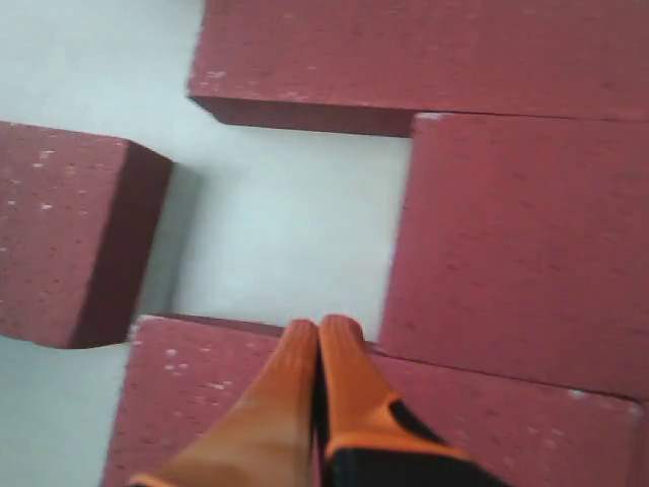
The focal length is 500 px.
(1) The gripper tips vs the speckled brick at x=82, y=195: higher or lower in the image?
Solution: lower
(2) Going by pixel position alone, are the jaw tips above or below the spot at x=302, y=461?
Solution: above
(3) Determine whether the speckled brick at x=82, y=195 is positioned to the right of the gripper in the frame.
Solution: no
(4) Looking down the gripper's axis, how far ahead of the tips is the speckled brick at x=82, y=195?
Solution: around 0.166 m
